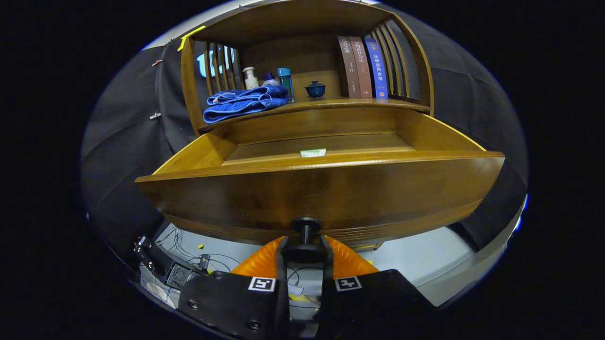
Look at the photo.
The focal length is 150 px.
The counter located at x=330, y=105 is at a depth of 249 mm.
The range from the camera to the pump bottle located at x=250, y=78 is 395 mm.
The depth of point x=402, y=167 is 102 mm.
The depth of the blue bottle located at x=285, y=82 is 402 mm.
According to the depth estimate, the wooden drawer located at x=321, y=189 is 117 mm from the camera.
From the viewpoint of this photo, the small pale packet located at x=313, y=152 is 309 mm away.
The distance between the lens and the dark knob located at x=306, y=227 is 131 mm.
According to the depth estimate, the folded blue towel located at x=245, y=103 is 265 mm from the camera.
